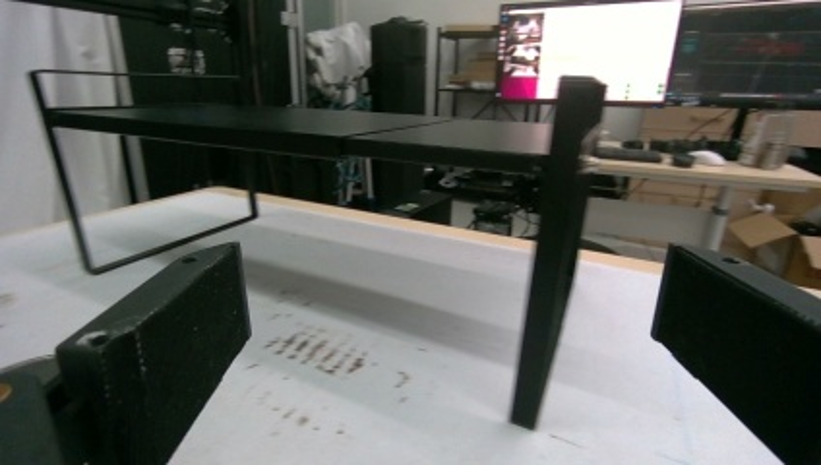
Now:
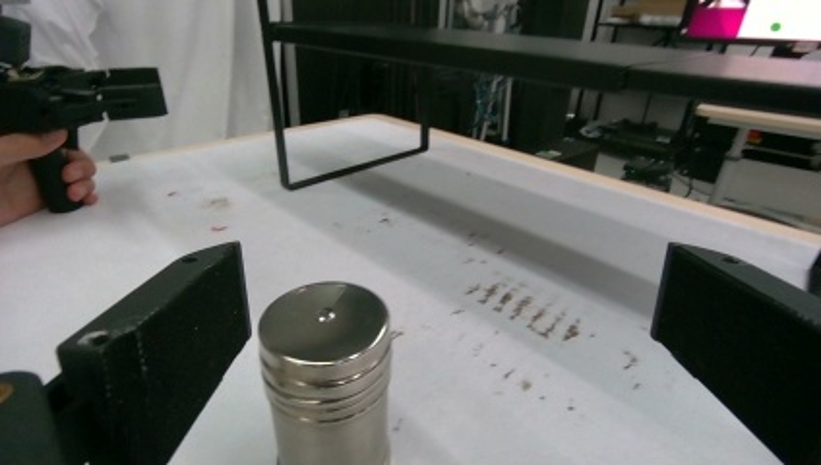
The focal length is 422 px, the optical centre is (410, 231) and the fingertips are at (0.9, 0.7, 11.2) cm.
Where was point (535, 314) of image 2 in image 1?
[326, 355]
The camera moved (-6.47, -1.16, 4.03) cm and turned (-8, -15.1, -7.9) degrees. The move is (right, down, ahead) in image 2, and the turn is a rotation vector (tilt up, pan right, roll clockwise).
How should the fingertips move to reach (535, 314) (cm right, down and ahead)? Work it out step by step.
Same point in image 1: (326, 355)
Lens distortion: small
With the camera's turn undone = (326, 355) rotated by (8, 15.1, 7.9) degrees = (428, 287)
Disparity in x = 428 - 535 = -107 px
Pixels from centre = 428 - 410 = 18 px
Depth = (focal length · move right - pixels from centre · move ahead) / disparity = (422 · (-6.47) - 18 · 4.03) / (-107) = (-2730.34 - 72.54) / (-107) = -2802.88 / (-107) = 26.2 cm
Right of the camera = (x - centre x) · depth / focal length = (535 - 410) · 26.2 / 422 = 7.8 cm
Down from the camera = (y - centre y) · depth / focal length = (314 - 231) · 26.2 / 422 = 5.2 cm
From the fingertips = (right, down, depth) - fingertips = (7.8, 5.2, 26.2) - (0.9, 0.7, 11.2) = (6.9, 4.5, 15.0) cm
Would the fingertips close on that exact spot? no
